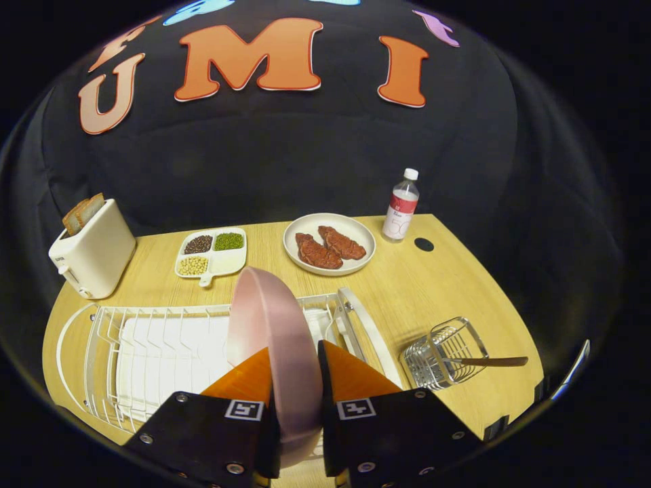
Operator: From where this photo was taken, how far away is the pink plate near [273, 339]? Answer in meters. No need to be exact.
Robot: 0.09
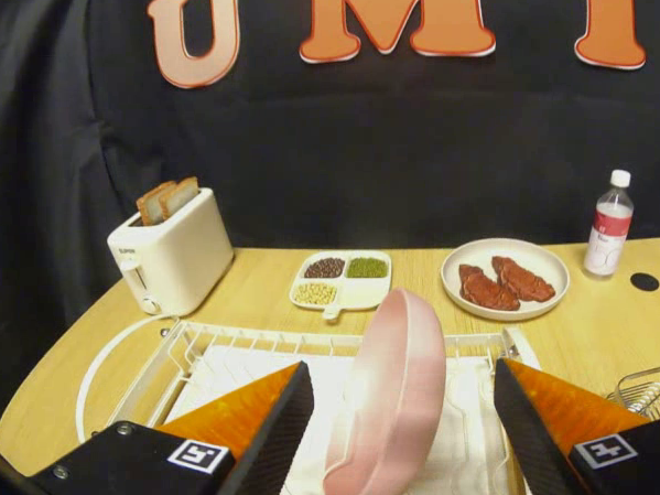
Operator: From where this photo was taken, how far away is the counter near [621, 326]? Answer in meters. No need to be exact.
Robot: 0.36
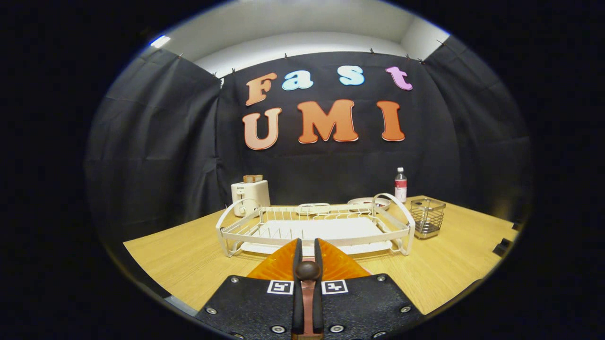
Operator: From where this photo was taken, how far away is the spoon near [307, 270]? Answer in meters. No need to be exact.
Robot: 0.08
